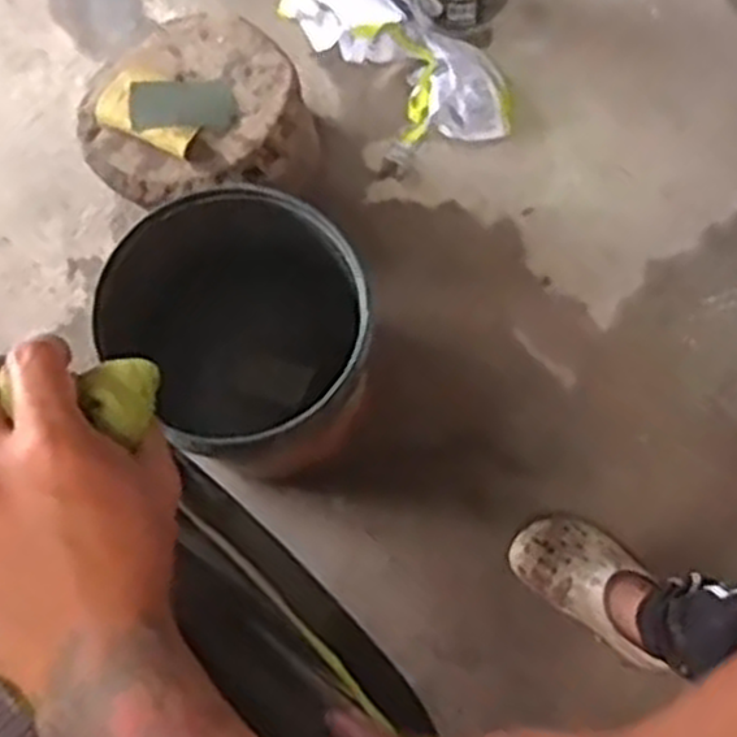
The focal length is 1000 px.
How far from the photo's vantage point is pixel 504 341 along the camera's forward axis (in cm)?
139.8

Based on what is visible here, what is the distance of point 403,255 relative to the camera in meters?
1.42

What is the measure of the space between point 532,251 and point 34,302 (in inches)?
28.30

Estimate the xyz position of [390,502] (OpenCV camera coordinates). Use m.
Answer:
(0.030, 0.171, 1.300)

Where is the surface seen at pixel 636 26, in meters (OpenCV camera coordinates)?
(0.432, -0.552, 1.557)

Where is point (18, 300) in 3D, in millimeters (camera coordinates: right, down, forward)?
(-494, -98, 1457)

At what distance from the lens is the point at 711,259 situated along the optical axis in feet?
4.69

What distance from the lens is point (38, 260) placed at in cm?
148.1

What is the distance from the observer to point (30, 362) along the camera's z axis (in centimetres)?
39.8

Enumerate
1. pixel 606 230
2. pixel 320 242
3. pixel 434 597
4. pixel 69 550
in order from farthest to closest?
pixel 606 230
pixel 434 597
pixel 320 242
pixel 69 550

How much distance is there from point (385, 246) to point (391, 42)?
1.096 ft

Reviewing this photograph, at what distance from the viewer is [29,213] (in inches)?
58.82

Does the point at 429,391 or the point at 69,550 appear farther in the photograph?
the point at 429,391

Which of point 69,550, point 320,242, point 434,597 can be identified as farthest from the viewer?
point 434,597

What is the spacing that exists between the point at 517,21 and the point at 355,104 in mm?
301

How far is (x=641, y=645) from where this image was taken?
1198 mm

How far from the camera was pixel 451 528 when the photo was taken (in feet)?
4.26

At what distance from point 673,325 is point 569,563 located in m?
0.39

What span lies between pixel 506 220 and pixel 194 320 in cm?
50.2

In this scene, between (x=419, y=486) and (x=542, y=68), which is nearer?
(x=419, y=486)

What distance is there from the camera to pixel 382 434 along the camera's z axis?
1307mm

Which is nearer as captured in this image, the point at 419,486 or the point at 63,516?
the point at 63,516

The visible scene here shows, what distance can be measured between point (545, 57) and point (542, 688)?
0.95 metres
